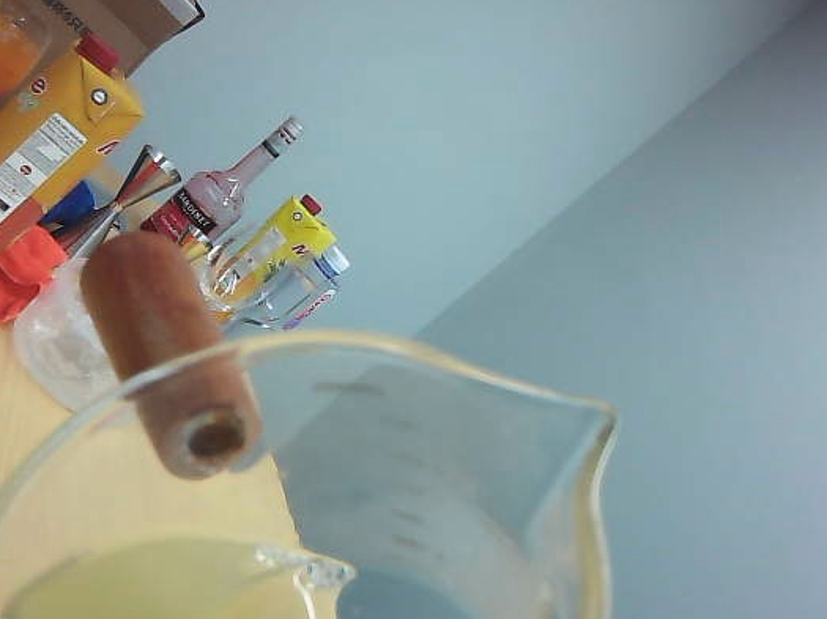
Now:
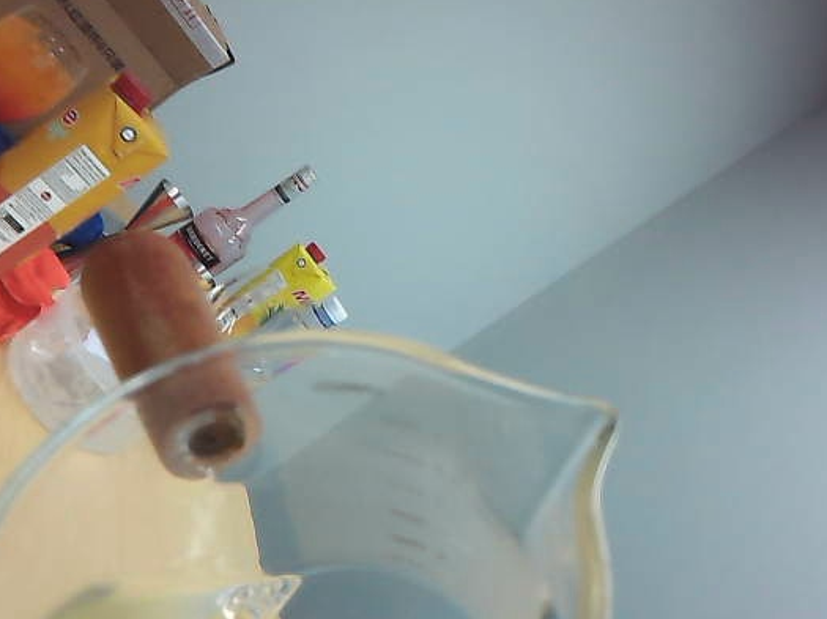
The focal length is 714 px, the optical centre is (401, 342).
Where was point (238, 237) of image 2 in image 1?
[232, 198]
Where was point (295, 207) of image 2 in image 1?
[284, 159]
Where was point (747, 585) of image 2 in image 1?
[780, 492]
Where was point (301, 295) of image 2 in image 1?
[301, 249]
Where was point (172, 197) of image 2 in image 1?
[157, 162]
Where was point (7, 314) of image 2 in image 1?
[6, 296]
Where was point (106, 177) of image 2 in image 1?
[83, 143]
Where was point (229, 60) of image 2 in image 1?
[198, 15]
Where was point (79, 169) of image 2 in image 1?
[55, 138]
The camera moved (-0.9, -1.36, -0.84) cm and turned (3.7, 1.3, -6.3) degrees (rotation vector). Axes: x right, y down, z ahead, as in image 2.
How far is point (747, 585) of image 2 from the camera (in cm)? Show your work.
Same point in image 1: (780, 492)
Lens distortion: small
With the camera's turn undone = (780, 492) rotated by (-3.7, -1.3, 6.3) degrees = (745, 579)
Disparity in y = 579 − 585 = -6 px, too small to triangulate
Estimated depth ≈ 155.1 cm
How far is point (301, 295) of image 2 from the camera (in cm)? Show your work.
Same point in image 1: (301, 249)
Lens distortion: small
With the camera's turn undone = (301, 249) rotated by (-3.7, -1.3, 6.3) degrees = (293, 284)
Disparity in y = 284 − 295 = -11 px
Pixels from centre = 284 − 342 = -58 px
Depth = (focal length × move down − pixels from centre × move ahead) / disparity = (714 × (-1.36) − (-58) × (-0.84)) / (-11) = (-971.04 − 48.72) / (-11) = -1019.76 / (-11) = 92.7 cm
